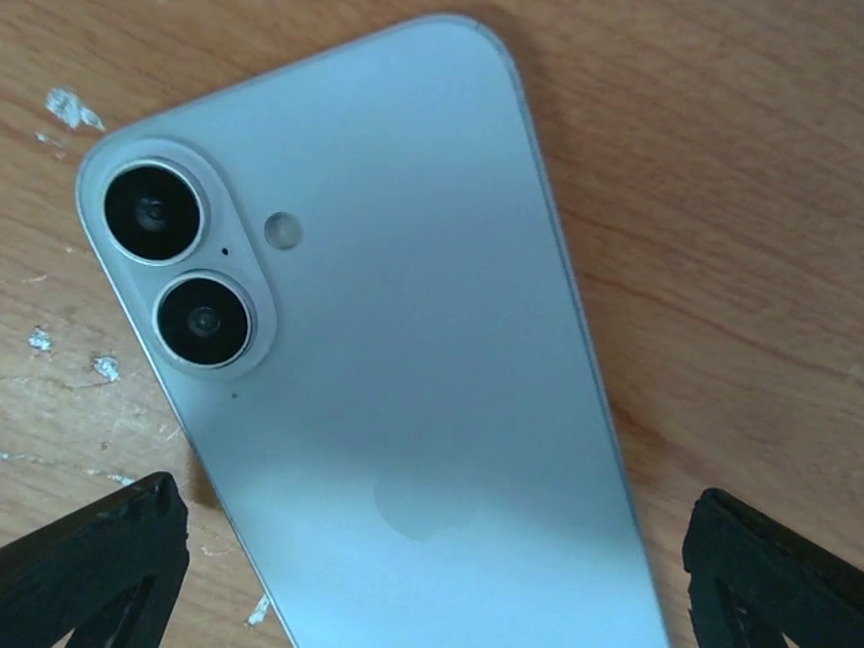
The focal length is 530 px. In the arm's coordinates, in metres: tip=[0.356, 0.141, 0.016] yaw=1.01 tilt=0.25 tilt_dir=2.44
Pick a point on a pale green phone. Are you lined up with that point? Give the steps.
Pale green phone: at (392, 392)
Going straight down, the gripper lands at: (439, 501)
Gap right in the image ≈ -0.008 m
Gap up in the image ≈ 0.022 m
Image right, in the arm's axes = (cos(yaw), sin(yaw)) = (cos(1.01), sin(1.01)) = (0.532, 0.847)
Image up, in the arm's axes = (-sin(yaw), cos(yaw)) = (-0.847, 0.532)
Move = gap right · image right + gap up · image up = -0.008 · (0.532, 0.847) + 0.022 · (-0.847, 0.532) = (-0.023, 0.005) m
New position = tip + move = (0.356, 0.141) + (-0.023, 0.005) = (0.333, 0.146) m
Distance to move = √((-0.023)² + 0.005²) = 0.024 m
Lined up (within 0.02 m)? 0.024 ≥ 0.02, so no
